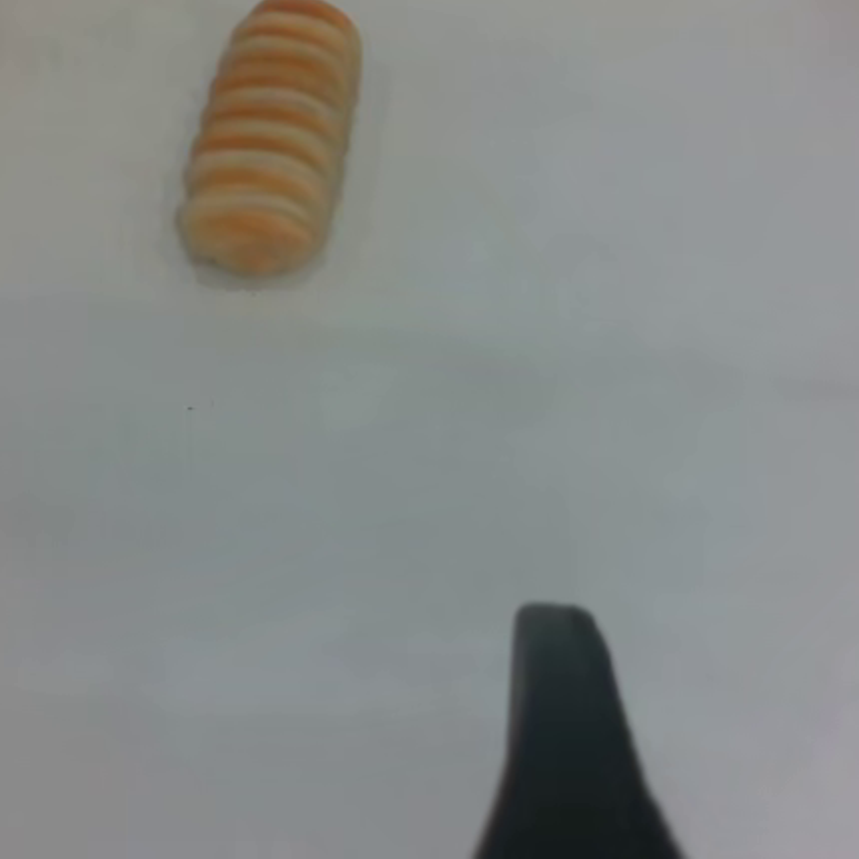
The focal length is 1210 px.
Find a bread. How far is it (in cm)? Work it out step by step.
Pixel: (266, 168)
Edges: (203, 119), (343, 152)
Size in pixels = √((343 − 203)² + (152 − 119)²) = 144 px
Real size ≈ 6.1 cm
Distance = focal length × real size / size in pixels = 1210 × 6.1 / 144 = 51.3 cm
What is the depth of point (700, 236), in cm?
53.4
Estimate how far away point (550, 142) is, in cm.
55.9
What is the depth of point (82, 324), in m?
0.496
